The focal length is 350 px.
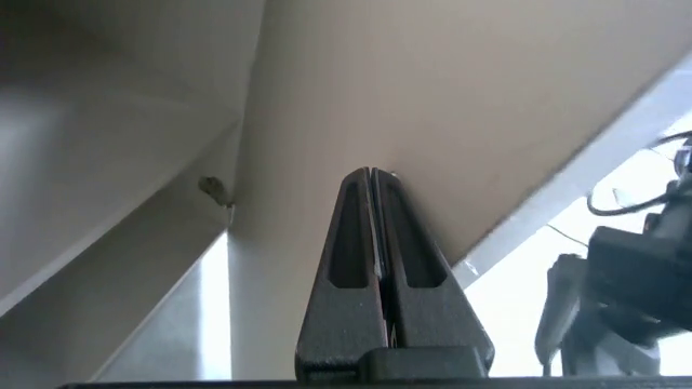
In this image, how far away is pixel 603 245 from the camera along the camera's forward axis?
0.690ft
